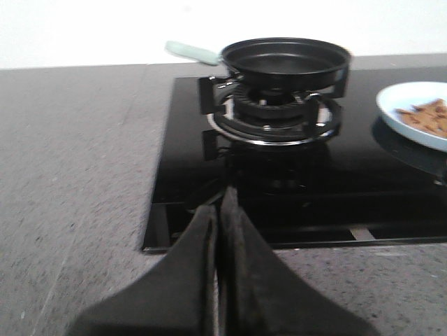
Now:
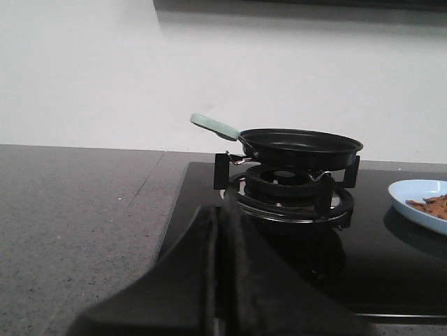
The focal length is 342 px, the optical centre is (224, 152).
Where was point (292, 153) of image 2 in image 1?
[279, 77]
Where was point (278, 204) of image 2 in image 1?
[266, 127]
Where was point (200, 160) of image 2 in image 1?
[185, 74]
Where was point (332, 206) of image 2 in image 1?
[320, 123]
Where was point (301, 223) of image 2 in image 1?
[289, 145]
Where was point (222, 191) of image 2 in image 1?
[210, 115]
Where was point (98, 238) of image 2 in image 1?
[93, 177]
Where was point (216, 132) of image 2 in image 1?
[195, 59]
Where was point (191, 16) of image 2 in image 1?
out of view
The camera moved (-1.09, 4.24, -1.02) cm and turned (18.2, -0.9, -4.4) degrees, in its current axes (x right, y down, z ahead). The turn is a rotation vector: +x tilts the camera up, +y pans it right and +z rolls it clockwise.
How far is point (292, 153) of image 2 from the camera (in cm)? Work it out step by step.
In image 1: (279, 77)
Lens distortion: small
With the camera's turn undone = (279, 77) rotated by (-18.2, 0.9, 4.4) degrees = (285, 191)
Disparity in y = 191 - 153 = 38 px
Pixels from centre = 191 - 152 = 39 px
Depth = (focal length · move down - pixels from centre · move ahead) / disparity = (342 · 4.24 - 39 · (-1.02)) / 38 = (1450.08 - (-39.78)) / 38 = 1489.86 / 38 = 39.2 cm
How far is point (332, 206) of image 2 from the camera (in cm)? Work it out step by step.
In image 1: (320, 123)
Lens distortion: small
With the camera's turn undone = (320, 123) rotated by (-18.2, 0.9, 4.4) degrees = (326, 241)
Disparity in y = 241 - 206 = 35 px
Pixels from centre = 241 - 152 = 89 px
Depth = (focal length · move down - pixels from centre · move ahead) / disparity = (342 · 4.24 - 89 · (-1.02)) / 35 = (1450.08 - (-90.78)) / 35 = 1540.86 / 35 = 44.0 cm
